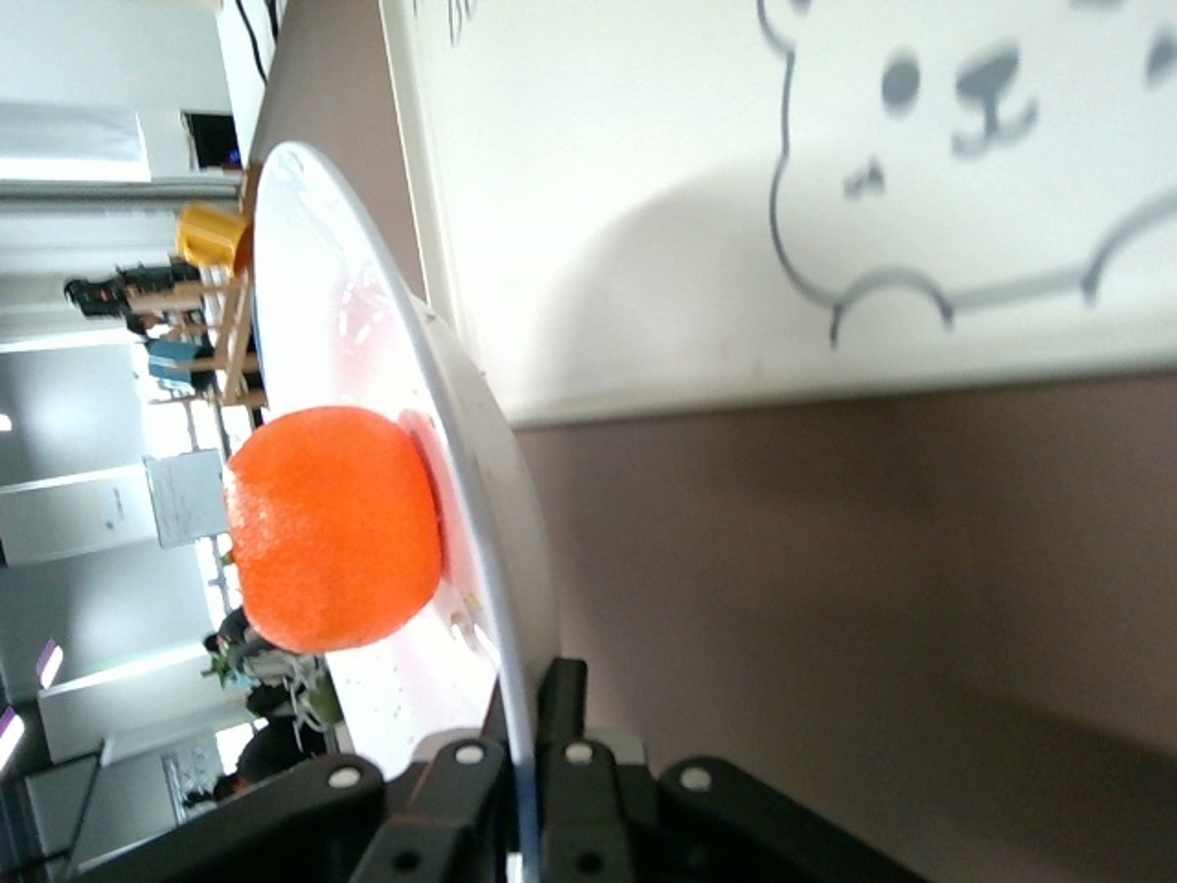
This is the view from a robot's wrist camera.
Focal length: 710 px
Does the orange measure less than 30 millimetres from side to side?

no

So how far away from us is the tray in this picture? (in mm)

Looks like 184 millimetres.

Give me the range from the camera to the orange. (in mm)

It's roughly 176 millimetres from the lens.

